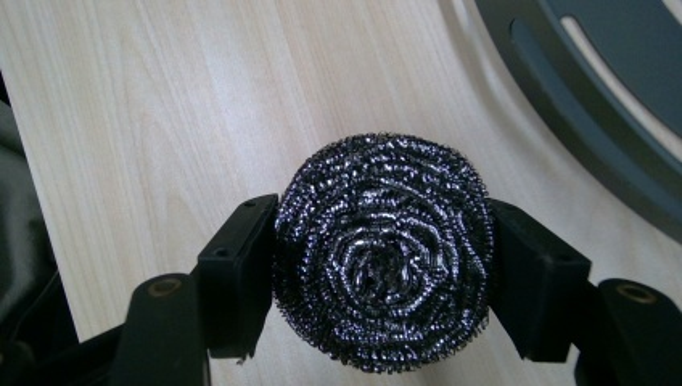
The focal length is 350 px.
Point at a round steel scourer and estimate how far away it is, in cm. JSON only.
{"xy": [382, 269], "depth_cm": 6.8}
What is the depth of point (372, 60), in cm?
16.1
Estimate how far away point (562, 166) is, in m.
0.149
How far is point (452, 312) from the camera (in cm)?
7.0
